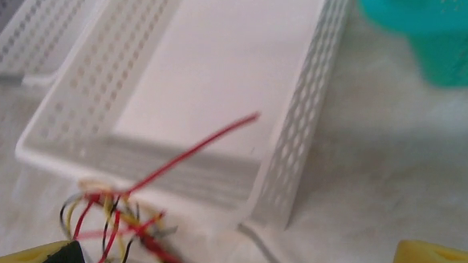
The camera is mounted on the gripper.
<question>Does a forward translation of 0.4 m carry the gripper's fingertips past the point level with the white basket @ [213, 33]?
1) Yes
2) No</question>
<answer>1</answer>
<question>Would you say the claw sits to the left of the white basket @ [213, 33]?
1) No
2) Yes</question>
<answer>1</answer>
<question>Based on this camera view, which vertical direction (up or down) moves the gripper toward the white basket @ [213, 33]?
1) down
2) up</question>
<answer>2</answer>
